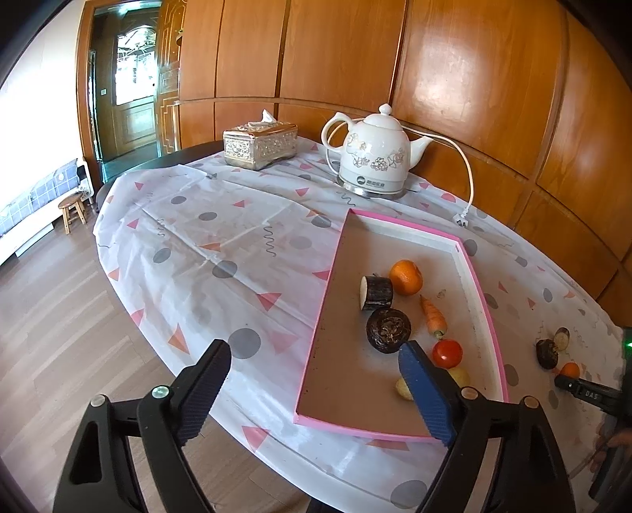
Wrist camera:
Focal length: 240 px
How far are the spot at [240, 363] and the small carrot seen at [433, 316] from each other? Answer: Approx. 19.5 cm.
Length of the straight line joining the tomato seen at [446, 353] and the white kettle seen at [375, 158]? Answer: Approx. 37.2 cm.
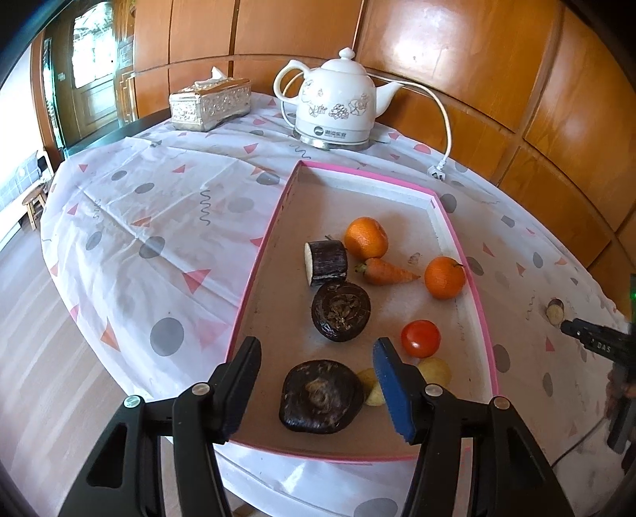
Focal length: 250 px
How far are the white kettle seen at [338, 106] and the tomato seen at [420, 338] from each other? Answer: Approx. 36.8 cm.
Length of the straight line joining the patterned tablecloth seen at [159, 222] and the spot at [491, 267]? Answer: Approx. 41.4 cm.
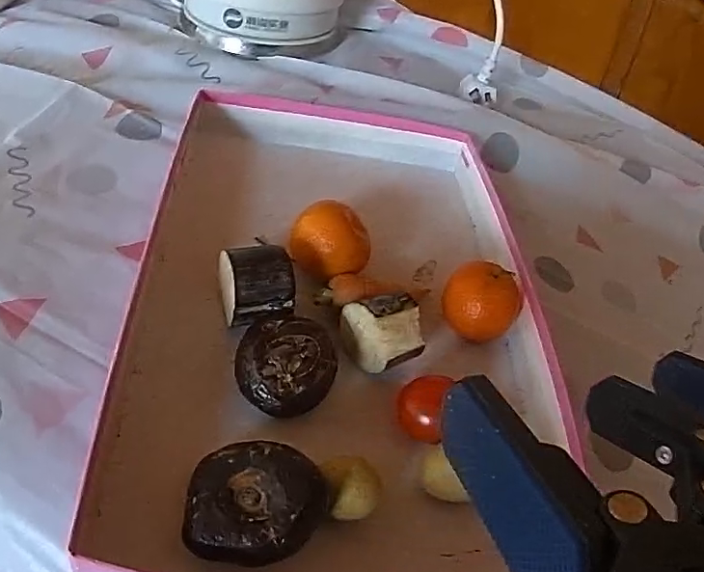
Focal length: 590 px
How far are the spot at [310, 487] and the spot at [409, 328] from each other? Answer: Approx. 8.9 cm.
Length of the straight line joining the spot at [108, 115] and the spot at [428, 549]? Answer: Approx. 32.9 cm.
